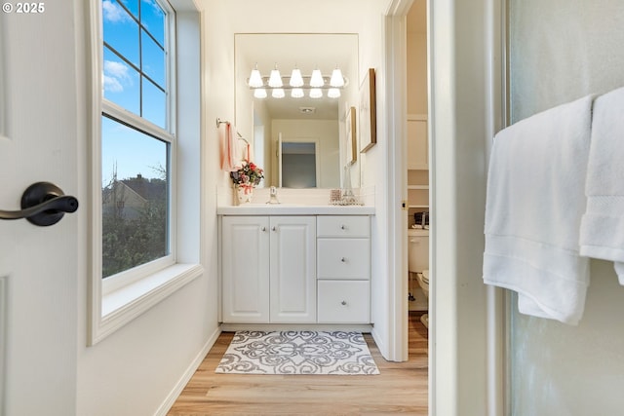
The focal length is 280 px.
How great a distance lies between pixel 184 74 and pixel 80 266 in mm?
1262

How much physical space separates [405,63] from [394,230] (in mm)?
972

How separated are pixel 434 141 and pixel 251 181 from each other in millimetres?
1782

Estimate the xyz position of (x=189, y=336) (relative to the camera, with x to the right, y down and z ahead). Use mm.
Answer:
(-653, 687, 1479)

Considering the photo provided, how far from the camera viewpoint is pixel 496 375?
26.6 inches

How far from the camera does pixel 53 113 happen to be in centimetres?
46

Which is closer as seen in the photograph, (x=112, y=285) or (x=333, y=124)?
(x=112, y=285)

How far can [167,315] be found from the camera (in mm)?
1242

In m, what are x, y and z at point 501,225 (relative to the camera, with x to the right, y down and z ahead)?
(0.39, 0.04, 0.57)

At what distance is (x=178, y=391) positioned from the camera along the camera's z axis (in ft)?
4.40

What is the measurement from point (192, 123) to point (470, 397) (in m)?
1.72

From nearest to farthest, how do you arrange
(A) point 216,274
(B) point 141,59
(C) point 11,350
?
(C) point 11,350
(B) point 141,59
(A) point 216,274

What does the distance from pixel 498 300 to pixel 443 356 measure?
0.21 meters

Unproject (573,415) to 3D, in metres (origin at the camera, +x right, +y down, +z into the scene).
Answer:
(0.51, 0.40, 0.54)

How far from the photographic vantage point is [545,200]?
1.57ft

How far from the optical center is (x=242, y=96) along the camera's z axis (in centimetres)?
250

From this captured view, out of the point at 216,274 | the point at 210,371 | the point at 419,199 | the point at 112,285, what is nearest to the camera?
the point at 112,285

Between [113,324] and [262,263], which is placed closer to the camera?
[113,324]

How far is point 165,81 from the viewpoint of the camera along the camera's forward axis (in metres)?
1.55

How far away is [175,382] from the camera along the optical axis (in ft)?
4.34

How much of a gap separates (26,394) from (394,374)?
1548 millimetres

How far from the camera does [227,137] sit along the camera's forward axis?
2.01m

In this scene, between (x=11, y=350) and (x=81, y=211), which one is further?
(x=81, y=211)
